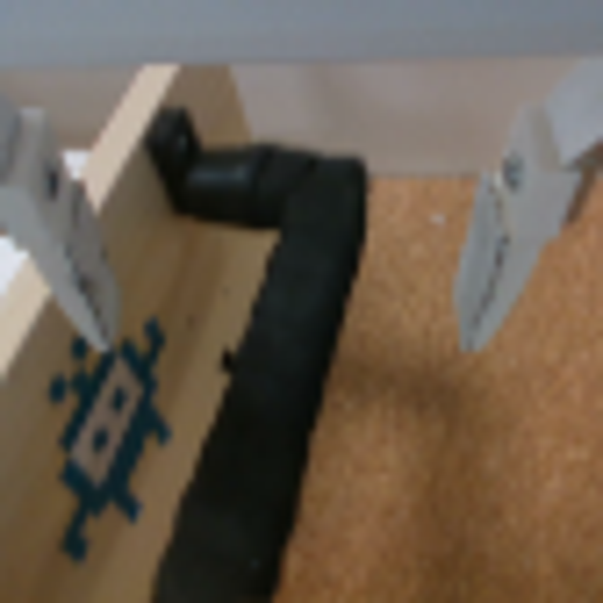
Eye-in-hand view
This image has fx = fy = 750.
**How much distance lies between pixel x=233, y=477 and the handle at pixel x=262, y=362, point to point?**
Best guess: 3.7cm.

